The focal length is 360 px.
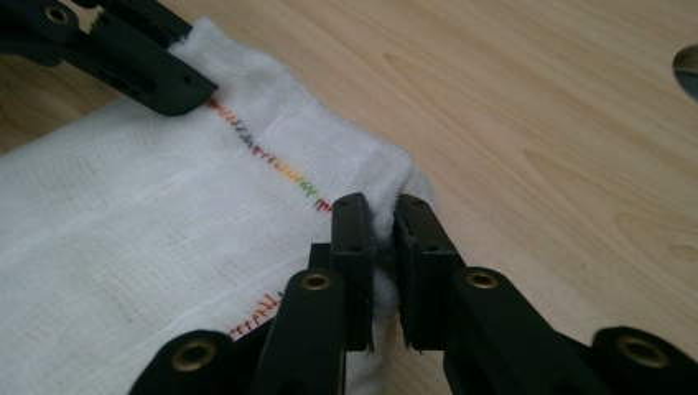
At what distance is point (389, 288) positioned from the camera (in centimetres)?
9.1

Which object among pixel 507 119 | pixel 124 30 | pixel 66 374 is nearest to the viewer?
pixel 66 374

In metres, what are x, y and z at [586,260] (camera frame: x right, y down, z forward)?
(0.083, 0.022, 0.124)

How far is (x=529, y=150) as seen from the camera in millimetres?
144

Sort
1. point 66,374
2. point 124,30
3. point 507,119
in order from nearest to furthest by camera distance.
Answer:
1. point 66,374
2. point 124,30
3. point 507,119

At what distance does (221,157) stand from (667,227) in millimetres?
161

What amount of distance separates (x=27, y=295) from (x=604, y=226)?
0.179 meters

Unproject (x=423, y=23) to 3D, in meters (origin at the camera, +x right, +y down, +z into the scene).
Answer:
(0.038, -0.086, 0.177)

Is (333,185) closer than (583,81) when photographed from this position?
Yes

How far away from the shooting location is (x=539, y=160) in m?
0.142

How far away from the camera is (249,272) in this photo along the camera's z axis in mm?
96

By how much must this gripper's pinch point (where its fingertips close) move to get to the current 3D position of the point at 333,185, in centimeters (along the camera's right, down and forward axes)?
(-1.4, -1.0, 0.4)

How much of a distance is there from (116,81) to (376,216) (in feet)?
0.332

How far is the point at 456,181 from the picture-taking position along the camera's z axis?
13.7 centimetres

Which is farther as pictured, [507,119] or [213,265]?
[507,119]

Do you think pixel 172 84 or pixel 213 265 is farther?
pixel 172 84

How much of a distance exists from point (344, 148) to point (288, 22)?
0.292ft

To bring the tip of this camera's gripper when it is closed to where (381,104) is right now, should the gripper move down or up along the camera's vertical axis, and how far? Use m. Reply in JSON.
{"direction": "up", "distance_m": 0.046}

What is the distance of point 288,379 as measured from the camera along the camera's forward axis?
4.7 cm

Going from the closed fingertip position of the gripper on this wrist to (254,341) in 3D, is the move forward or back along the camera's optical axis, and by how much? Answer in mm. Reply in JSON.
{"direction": "back", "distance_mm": 49}

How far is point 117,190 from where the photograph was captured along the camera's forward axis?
10.8 cm

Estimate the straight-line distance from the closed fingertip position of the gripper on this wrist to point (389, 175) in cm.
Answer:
1.4

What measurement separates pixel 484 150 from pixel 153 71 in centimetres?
12.7

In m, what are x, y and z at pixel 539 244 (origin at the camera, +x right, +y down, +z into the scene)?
(0.067, 0.017, 0.126)

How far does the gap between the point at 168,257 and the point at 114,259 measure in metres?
0.014

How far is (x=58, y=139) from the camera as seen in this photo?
0.119 meters

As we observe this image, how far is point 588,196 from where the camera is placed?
0.135m
